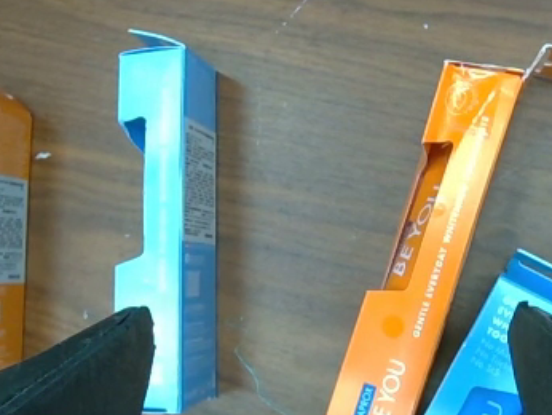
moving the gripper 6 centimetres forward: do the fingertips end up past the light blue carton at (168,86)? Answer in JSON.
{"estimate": false}

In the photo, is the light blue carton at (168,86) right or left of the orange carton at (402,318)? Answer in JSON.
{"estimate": "left"}

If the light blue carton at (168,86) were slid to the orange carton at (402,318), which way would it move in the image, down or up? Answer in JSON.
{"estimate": "down"}

